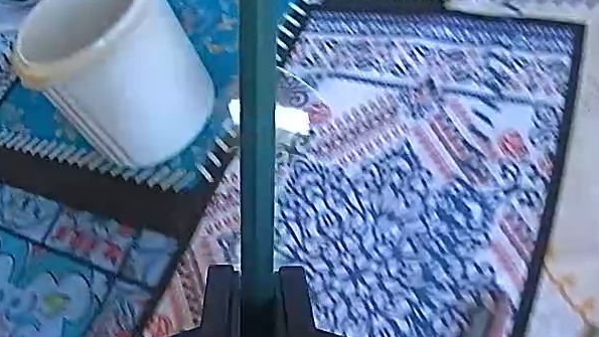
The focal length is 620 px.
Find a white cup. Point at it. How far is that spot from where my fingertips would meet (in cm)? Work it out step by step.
Where the fingertips would meet: at (249, 306), depth ≈ 12.9 cm
White cup: at (102, 44), depth ≈ 29.4 cm
Ahead = object depth - fingertip depth = 29.4 - 12.9 = 16.5 cm
Right of the fingertips ≈ -7.0 cm
Down from the fingertips ≈ -8.1 cm
Distance = sqrt(ahead^2 + right^2 + down^2) = sqrt(16.5^2 + (-7.0)^2 + (-8.1)^2) = 19.7 cm
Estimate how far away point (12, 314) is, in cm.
33.1
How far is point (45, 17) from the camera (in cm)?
34.6
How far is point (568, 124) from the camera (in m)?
0.275
